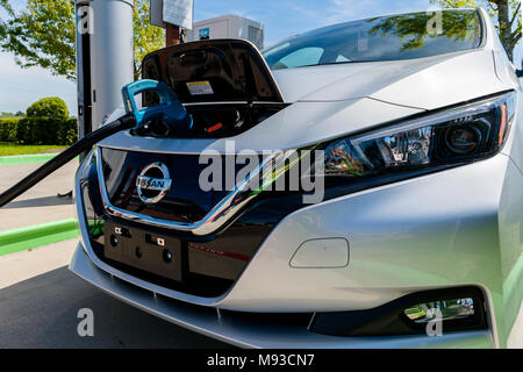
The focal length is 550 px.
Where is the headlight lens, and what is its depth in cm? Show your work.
Pixel: (424, 141)
Edges: (324, 166), (513, 115)
Span in pixels = √((513 - 324)² + (166 - 115)²) = 196 px
Real span ≈ 55.5 cm
Depth = focal length · real span / span in pixels = 550 · 55.5 / 196 = 155.7 cm
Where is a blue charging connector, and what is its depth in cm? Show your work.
Pixel: (157, 111)
Edges: (122, 88), (192, 124)
Span in pixels = √((192 - 122)² + (124 - 88)²) = 79 px
Real span ≈ 26.9 cm
Depth = focal length · real span / span in pixels = 550 · 26.9 / 79 = 187.3 cm
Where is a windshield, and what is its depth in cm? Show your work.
Pixel: (379, 40)
Edges: (263, 54), (479, 26)
Span in pixels = √((479 - 263)² + (54 - 26)²) = 218 px
Real span ≈ 97.3 cm
Depth = focal length · real span / span in pixels = 550 · 97.3 / 218 = 245.5 cm
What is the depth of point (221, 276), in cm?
160.1
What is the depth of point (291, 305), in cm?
153.6
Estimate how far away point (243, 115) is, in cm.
178.3
